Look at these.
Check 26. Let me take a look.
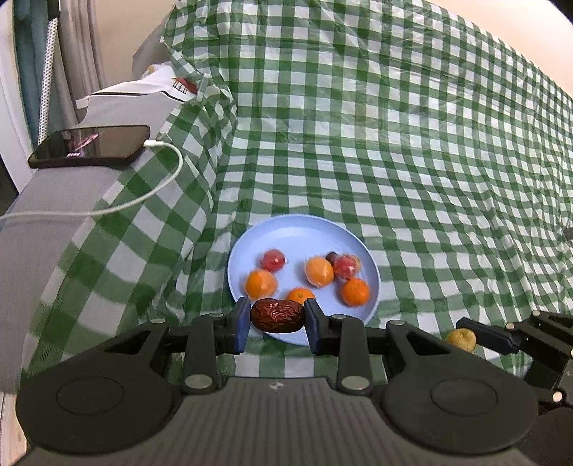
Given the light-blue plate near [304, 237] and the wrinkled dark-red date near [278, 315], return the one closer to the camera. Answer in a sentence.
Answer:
The wrinkled dark-red date is nearer.
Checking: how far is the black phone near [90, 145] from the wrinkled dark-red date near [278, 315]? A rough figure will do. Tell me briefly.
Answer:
roughly 29 cm
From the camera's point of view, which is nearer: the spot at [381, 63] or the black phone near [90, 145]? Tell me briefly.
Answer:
Looks like the black phone near [90, 145].
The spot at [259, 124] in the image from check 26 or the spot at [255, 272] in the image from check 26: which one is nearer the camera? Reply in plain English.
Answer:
Going with the spot at [255, 272] in the image from check 26.
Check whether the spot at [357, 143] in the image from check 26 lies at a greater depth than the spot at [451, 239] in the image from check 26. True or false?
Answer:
True
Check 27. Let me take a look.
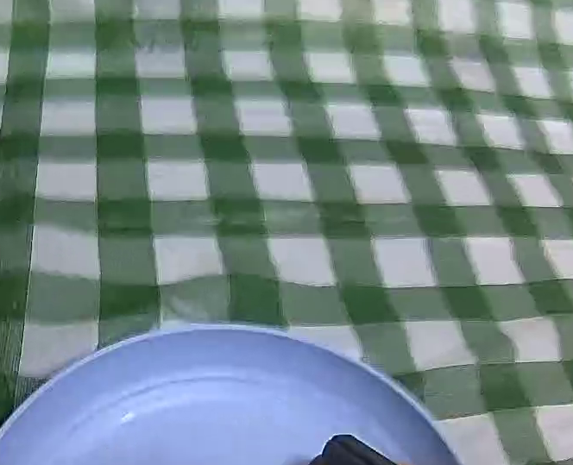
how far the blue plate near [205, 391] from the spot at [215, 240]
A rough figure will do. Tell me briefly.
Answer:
Looks like 10 cm.
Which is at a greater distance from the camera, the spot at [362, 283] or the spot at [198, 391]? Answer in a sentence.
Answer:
It would be the spot at [362, 283].
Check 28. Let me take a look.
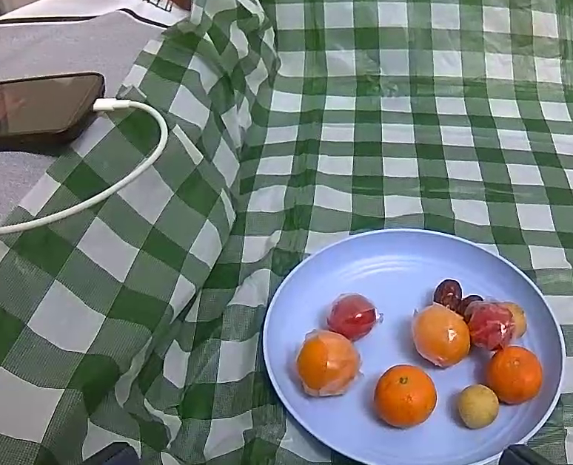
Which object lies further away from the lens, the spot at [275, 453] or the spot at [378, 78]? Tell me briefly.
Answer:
the spot at [378, 78]
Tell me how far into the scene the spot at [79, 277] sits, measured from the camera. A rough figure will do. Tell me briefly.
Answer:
Around 27 cm.
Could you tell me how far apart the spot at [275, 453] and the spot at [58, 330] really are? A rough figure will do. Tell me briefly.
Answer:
Around 14 cm, point to point.
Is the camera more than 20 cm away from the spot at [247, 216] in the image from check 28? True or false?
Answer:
True
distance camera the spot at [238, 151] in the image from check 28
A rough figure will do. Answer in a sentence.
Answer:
The spot at [238, 151] in the image from check 28 sits about 48 cm away.
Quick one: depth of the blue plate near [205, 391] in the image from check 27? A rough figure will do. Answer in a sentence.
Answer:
It's 26 cm away.
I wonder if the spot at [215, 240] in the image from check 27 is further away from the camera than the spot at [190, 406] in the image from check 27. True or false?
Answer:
True
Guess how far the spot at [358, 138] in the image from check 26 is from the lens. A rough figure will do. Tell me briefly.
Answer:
Roughly 58 cm from the viewpoint.
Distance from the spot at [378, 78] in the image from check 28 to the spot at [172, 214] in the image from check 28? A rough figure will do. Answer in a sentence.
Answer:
It comes to 36 cm.
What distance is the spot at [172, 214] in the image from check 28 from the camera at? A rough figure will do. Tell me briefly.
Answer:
Around 36 cm.
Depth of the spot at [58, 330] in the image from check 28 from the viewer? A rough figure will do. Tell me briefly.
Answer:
Roughly 25 cm.
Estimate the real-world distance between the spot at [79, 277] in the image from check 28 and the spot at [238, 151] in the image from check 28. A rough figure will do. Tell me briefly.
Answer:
Roughly 24 cm in a straight line.
